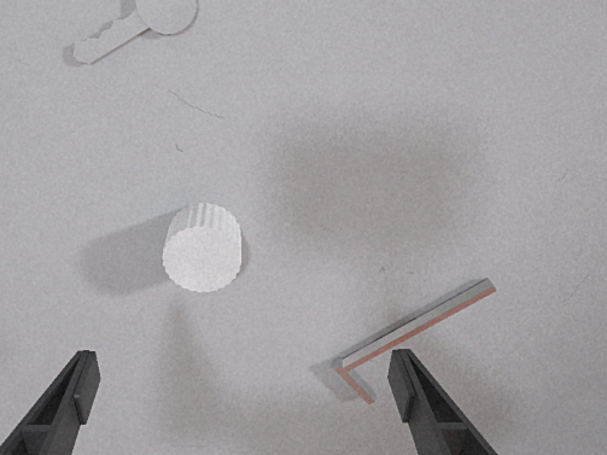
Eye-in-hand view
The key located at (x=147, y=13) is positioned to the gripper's left.
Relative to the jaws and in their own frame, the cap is 1.5cm to the left, 0.3cm up and 5.9cm forward.
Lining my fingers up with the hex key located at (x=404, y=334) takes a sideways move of 7.5cm to the right.
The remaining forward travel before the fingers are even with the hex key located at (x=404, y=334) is 7.3cm.
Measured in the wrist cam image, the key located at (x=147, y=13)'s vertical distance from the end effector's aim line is 8.5cm up.
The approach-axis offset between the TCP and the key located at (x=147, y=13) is 7.5cm.
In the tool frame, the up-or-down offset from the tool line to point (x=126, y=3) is 8.8cm up.
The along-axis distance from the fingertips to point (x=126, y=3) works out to 7.8cm.
